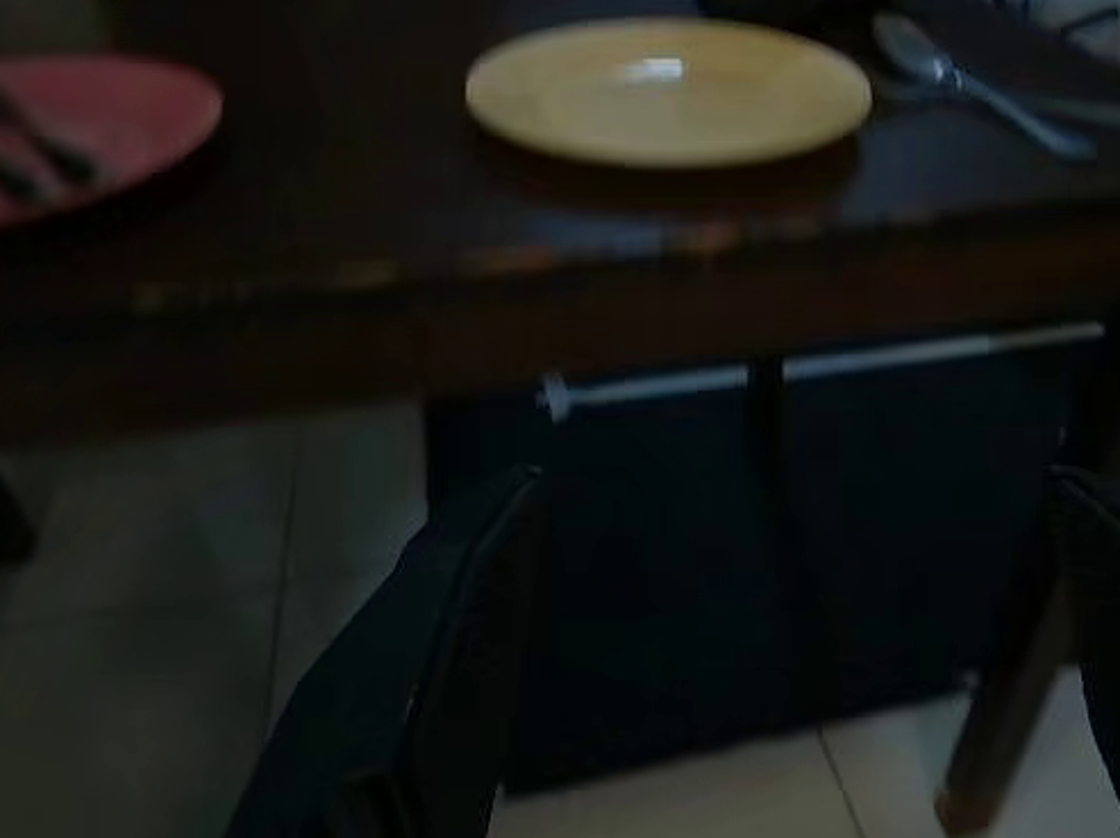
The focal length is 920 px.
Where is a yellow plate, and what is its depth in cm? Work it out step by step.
Pixel: (630, 94)
Edges: (466, 93), (868, 93)
Apparent size = 868 - 466 = 402 px
Actual size ≈ 19.3 cm
Depth = focal length * actual size / apparent size = 920 * 19.3 / 402 = 44.2 cm
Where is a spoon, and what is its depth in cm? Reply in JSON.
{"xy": [903, 39], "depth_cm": 54.2}
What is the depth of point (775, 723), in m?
0.931
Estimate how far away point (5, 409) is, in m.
0.335
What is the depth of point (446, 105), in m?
0.468
